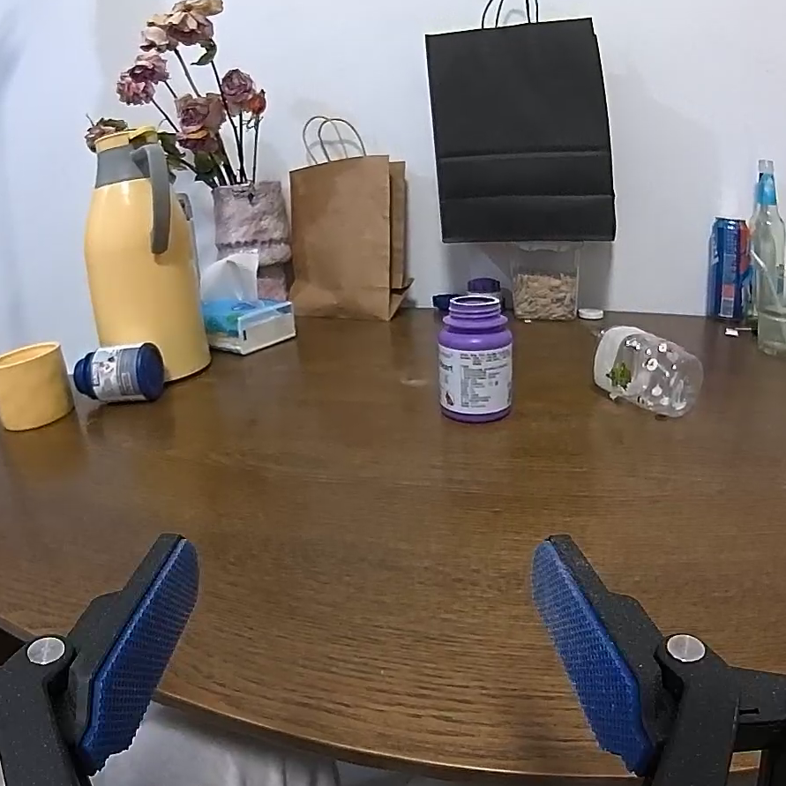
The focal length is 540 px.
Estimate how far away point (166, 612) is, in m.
0.094
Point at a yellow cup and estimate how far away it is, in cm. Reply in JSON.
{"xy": [30, 385], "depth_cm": 51.2}
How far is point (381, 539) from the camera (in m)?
0.315
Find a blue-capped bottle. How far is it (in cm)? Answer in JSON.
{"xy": [120, 373], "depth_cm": 54.5}
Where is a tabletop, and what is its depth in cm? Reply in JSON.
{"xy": [374, 501], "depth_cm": 35.6}
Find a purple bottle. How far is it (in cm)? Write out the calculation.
Position in the image: (475, 369)
Edges: (436, 358), (512, 357)
Size in pixels = √((512 - 436)² + (358 - 357)²) = 76 px
True size ≈ 6.4 cm
Depth = focal length · true size / size in pixels = 540 · 6.4 / 76 = 45.5 cm
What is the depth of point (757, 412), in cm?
41.8
